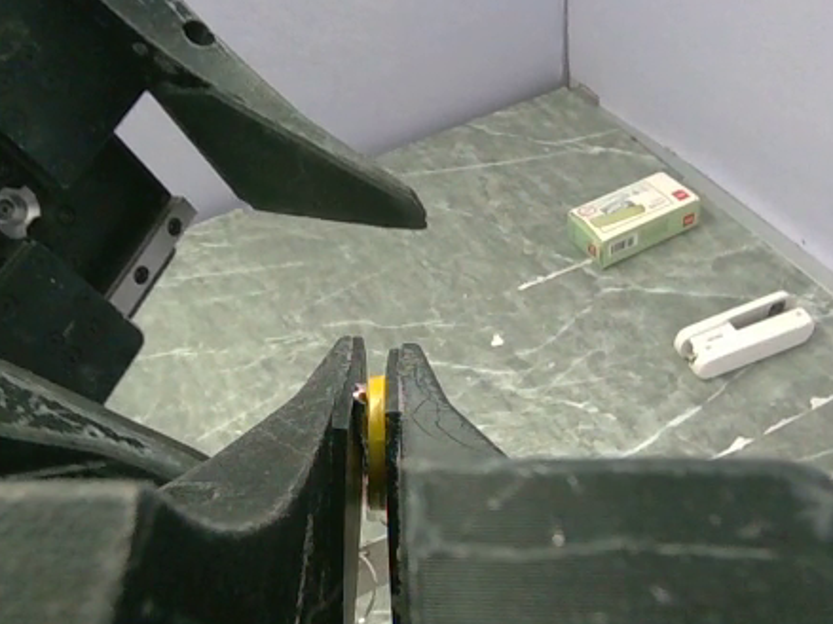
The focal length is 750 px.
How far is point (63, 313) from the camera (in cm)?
20.6
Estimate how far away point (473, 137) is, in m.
0.885
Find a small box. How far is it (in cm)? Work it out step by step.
Position in the image: (630, 220)
Opposite edges: (575, 244), (693, 192)
Apparent size = sqrt((693 - 575)**2 + (244 - 192)**2) = 129 px
True size ~ 12.1 cm
Depth = focal length * true size / apparent size = 750 * 12.1 / 129 = 70.3 cm
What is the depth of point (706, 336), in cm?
58.6
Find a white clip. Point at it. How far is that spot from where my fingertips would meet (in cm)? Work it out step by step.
Where the fingertips would meet: at (395, 348), depth ~ 14.9 cm
White clip: at (765, 327), depth ~ 58.5 cm
Forward = object depth - fingertip depth = 58.5 - 14.9 = 43.6 cm
Right of the fingertips ~ 28.3 cm
Down from the fingertips ~ 3.3 cm
Distance = sqrt(forward**2 + right**2 + down**2) = sqrt(43.6**2 + 28.3**2 + 3.3**2) = 52.1 cm
